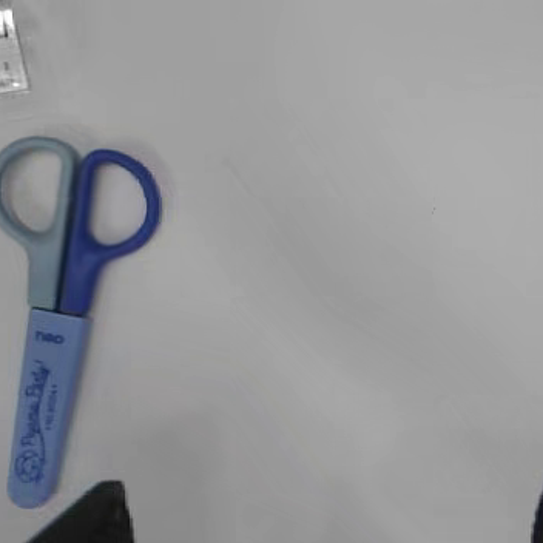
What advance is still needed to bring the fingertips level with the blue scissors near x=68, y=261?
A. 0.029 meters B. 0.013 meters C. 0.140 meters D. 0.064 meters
C
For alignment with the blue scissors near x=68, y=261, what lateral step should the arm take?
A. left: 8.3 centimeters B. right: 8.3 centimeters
A
